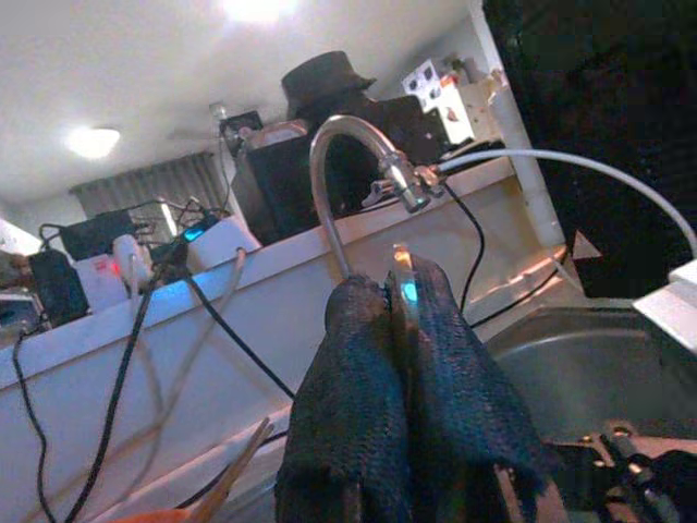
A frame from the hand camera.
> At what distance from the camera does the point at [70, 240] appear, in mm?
roughly 491 millimeters
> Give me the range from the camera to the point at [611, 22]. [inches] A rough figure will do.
roughly 18 inches
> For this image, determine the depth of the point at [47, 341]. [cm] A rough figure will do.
roughly 42 centimeters
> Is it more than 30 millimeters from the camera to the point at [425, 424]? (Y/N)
Y
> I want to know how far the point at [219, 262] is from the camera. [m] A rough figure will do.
roughly 0.48 meters
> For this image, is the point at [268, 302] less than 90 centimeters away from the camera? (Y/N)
Y
